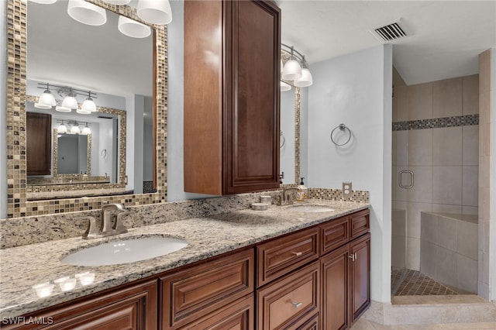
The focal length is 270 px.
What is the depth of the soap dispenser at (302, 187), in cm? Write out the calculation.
Edges: (302, 177), (301, 200)
True size ≈ 21.7 cm
Size in pixels = √((302 - 301)² + (200 - 177)²) = 23 px
Depth = focal length × true size / size in pixels = 270 × 21.7 / 23 = 254.7 cm
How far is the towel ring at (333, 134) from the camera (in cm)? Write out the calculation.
Edges: (341, 123), (341, 146)
True size ≈ 21.9 cm
Size in pixels = 146 - 123 = 23 px
Depth = focal length × true size / size in pixels = 270 × 21.9 / 23 = 257.1 cm
